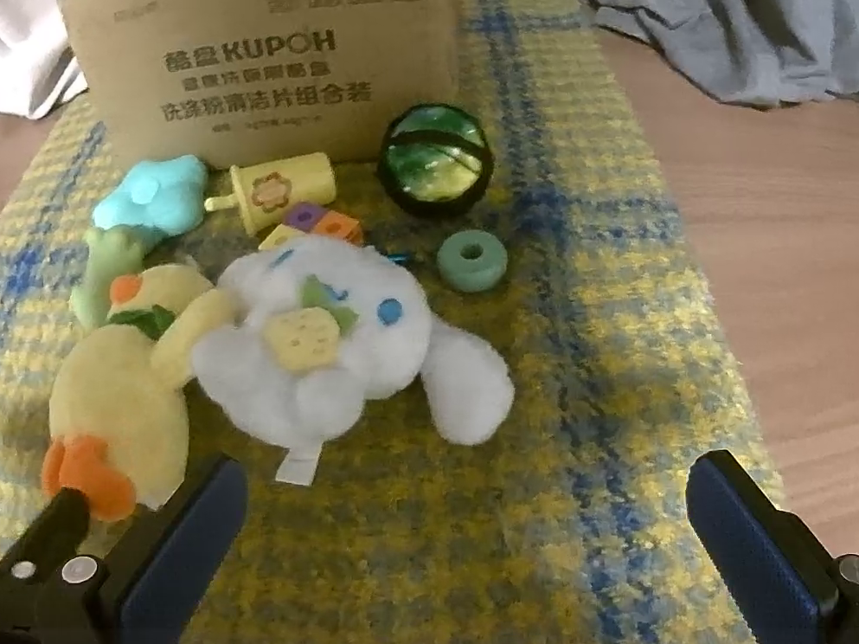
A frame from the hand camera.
Please work out how wide the green-black ball at (434, 158) is. (in centimeters) Round it. Just the number.
6

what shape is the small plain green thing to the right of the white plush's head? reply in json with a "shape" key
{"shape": "ring"}

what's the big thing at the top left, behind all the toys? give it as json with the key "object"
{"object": "cardboard box"}

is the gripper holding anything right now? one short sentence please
no, the gripper is open and there's nothing held between its fingers.

